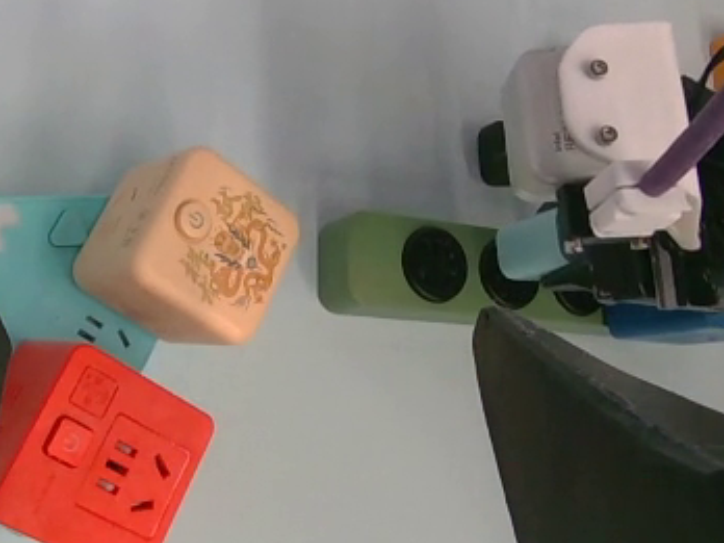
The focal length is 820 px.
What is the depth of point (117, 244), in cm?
28.3
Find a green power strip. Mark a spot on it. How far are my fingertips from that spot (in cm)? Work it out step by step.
Where the fingertips would meet: at (236, 332), depth ≈ 14.9 cm
Green power strip: at (385, 265), depth ≈ 38.4 cm
Forward = object depth - fingertip depth = 38.4 - 14.9 = 23.5 cm
Right of the fingertips ≈ 6.8 cm
Down from the fingertips ≈ -0.4 cm
Total distance = sqrt(forward^2 + right^2 + down^2) = sqrt(23.5^2 + 6.8^2 + (-0.4)^2) = 24.5 cm
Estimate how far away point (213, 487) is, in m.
0.357
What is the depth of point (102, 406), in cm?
25.5
